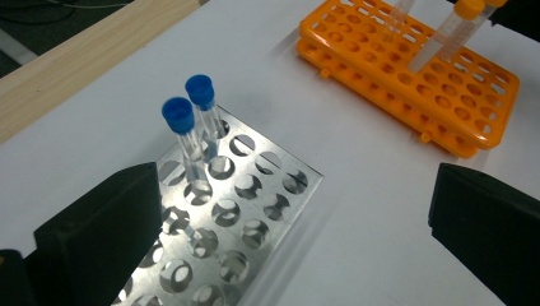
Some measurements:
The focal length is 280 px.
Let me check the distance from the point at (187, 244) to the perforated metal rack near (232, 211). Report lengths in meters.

approx 0.034 m

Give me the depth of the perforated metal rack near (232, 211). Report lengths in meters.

I'd say 0.182 m.

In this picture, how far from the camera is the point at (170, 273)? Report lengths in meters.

It's 0.161 m away.

